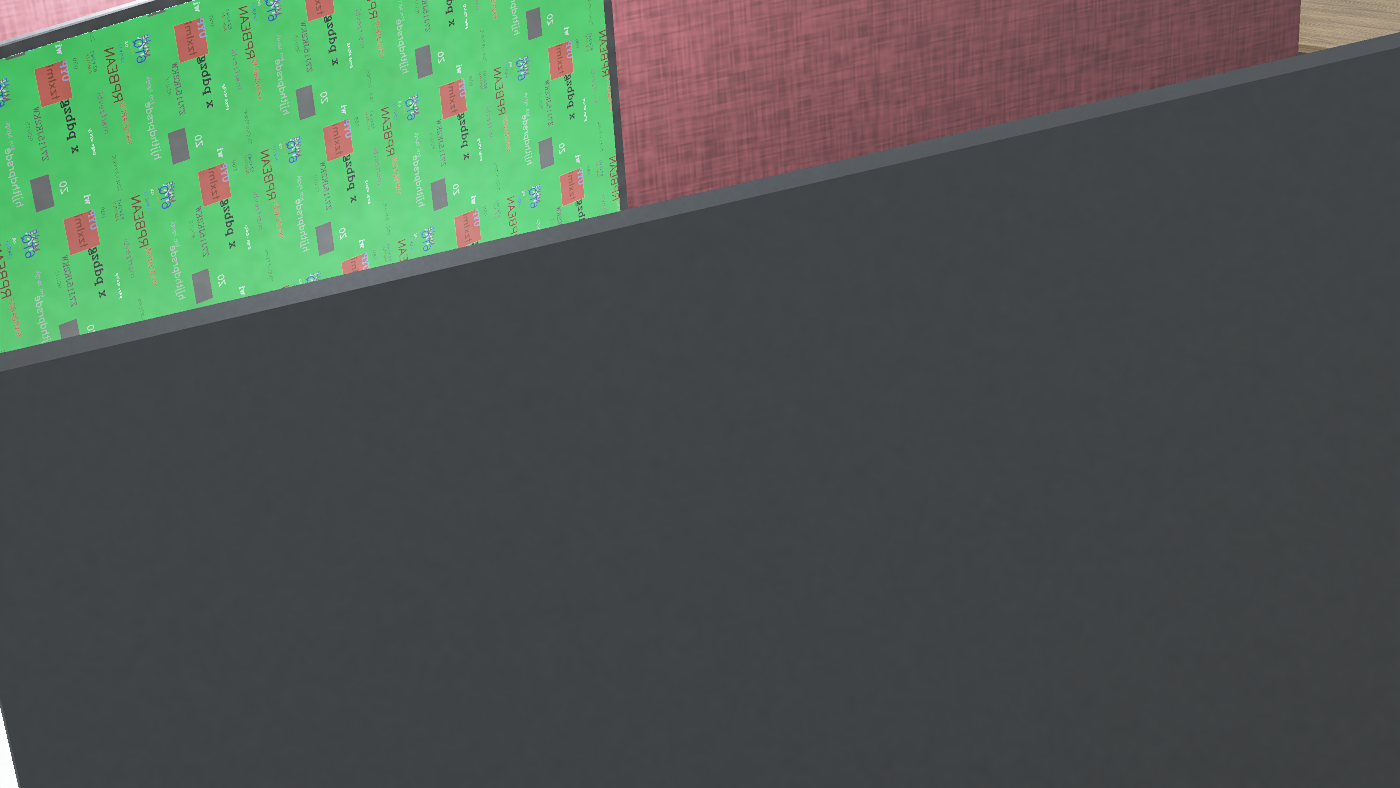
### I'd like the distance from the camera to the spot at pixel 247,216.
5.8 ft

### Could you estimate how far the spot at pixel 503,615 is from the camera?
4.2 ft

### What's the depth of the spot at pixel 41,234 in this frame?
5.5 ft

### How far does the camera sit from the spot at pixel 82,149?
5.5 ft

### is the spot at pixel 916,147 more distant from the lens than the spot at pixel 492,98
no

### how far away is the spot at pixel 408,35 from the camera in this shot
6.0 ft

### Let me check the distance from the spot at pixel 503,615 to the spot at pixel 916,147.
1.1 ft

